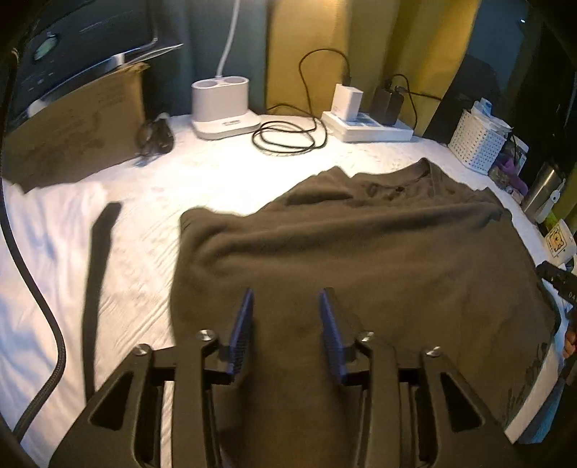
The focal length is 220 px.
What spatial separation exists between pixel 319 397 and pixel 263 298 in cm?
7.4

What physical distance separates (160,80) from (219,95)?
11.8 cm

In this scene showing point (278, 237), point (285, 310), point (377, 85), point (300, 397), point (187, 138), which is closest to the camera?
point (300, 397)

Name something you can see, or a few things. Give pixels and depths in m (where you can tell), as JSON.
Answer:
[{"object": "cardboard box", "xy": [75, 126]}, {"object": "dark brown shirt", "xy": [378, 259], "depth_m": 0.172}, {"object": "white textured table cover", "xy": [144, 201], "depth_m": 0.200}]

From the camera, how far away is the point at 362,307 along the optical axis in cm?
14.4

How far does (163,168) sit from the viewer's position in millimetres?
235

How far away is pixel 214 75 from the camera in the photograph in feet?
0.894

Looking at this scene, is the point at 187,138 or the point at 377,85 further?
the point at 377,85

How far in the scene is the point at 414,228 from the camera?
0.203 metres

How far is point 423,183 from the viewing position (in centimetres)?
27.1

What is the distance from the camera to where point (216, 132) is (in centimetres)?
27.9

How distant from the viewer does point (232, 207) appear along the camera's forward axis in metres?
0.210

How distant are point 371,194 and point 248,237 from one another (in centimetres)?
15.3

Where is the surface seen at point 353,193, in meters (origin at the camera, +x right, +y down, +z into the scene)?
(0.070, -0.048, 0.222)

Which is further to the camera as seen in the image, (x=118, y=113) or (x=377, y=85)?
(x=377, y=85)

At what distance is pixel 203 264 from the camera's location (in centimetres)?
15.1

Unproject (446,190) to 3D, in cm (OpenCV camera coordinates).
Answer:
(25.0, -7.8, 27.6)

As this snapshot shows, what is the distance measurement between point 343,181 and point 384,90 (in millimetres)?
237
